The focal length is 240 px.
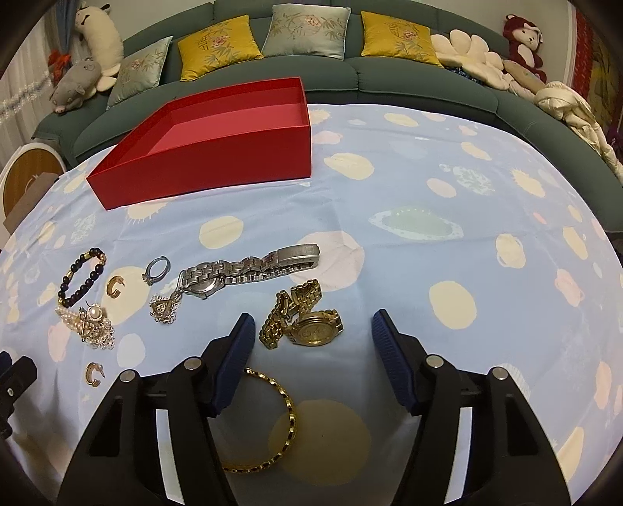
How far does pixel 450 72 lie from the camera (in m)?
0.746

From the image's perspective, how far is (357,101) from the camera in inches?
30.03

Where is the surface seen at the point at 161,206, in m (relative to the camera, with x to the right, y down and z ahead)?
(-0.136, -0.042, 0.184)

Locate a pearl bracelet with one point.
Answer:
(91, 324)

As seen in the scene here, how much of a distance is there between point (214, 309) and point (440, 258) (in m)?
0.147

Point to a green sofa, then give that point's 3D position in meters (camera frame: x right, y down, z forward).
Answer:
(389,74), at (0.293, -0.675, 0.689)

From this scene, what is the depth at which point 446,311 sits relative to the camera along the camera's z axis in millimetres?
122

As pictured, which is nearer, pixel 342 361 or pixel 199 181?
pixel 342 361

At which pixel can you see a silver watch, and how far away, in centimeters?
(241, 272), 14.3 centimeters

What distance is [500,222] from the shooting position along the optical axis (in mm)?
167

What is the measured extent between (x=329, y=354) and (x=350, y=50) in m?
1.359

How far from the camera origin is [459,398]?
0.052 metres

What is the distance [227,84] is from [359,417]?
0.991 m

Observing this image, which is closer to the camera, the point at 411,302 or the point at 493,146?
the point at 411,302

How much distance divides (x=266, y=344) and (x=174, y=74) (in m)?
1.509

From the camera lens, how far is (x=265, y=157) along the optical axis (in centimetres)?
18.2

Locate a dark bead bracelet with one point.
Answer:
[80, 280]

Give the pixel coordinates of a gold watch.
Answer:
(308,322)

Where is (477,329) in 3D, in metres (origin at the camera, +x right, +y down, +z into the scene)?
(0.098, 0.046, 0.112)

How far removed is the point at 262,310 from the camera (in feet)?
0.423

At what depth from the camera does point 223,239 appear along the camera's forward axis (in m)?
0.162

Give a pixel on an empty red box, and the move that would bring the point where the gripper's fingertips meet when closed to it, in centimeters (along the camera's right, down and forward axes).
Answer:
(203,155), offset (-9.1, -11.7, 4.3)

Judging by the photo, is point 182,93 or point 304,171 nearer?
point 304,171
